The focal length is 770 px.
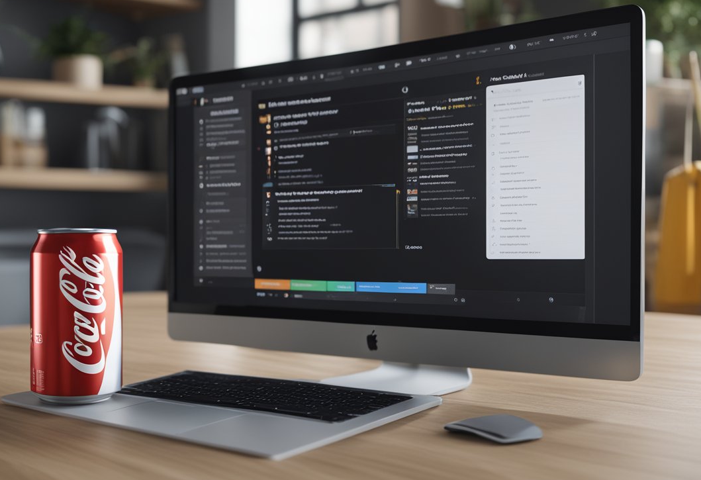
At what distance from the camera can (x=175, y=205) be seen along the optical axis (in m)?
1.12

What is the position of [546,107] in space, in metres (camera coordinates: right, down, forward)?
(0.21, -0.14, 0.81)

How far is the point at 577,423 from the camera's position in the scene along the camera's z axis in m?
0.74

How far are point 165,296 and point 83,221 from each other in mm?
2217

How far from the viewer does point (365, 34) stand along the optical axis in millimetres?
4202

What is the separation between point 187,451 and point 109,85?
150 inches

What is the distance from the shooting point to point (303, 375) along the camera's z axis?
1.02 meters

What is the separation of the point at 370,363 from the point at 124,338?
1.54ft

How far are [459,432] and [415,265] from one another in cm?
25

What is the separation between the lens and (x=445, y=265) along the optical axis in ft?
2.86

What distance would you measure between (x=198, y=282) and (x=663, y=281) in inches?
44.9

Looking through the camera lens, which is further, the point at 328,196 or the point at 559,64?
the point at 328,196

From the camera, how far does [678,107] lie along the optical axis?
9.17 feet

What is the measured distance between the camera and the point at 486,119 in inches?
33.3

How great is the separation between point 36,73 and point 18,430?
12.3 ft

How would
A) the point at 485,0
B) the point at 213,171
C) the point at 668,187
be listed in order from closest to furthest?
the point at 213,171, the point at 668,187, the point at 485,0

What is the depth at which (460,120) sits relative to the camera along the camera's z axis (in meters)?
0.86

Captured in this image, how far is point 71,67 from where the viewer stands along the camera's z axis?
12.3 ft

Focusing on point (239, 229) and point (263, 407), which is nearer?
point (263, 407)

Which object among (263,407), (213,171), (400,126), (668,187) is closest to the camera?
(263,407)

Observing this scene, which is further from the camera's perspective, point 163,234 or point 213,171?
point 163,234

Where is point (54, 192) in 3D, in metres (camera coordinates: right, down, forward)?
(-1.54, -0.25, 4.02)

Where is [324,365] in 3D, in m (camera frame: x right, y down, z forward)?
(-0.04, 0.18, 1.10)
